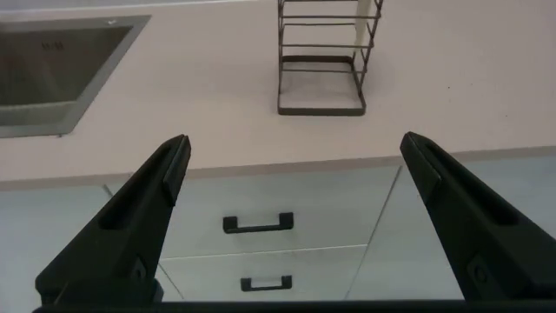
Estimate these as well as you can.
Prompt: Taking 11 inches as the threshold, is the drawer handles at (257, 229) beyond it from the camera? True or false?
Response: True.

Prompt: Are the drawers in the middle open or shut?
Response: The drawers are shut.

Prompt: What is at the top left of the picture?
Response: A metal sink

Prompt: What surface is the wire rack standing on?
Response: It is standing on a pale kitchen countertop.

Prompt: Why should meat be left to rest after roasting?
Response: Resting helps the meat keep its juices when it is cut.

